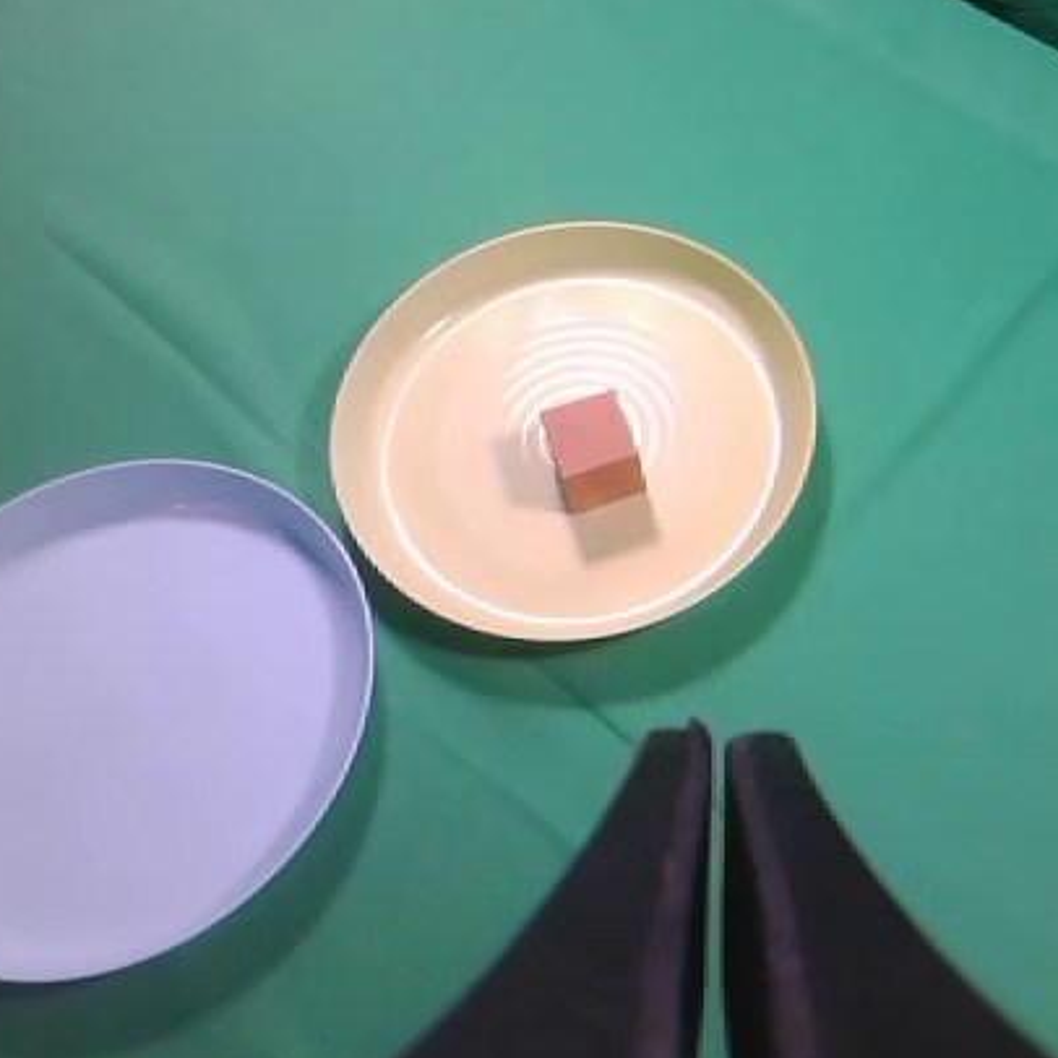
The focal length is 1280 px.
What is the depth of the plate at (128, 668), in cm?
46.8
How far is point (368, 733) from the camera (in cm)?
46.1
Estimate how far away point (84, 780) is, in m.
0.452
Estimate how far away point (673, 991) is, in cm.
7.7
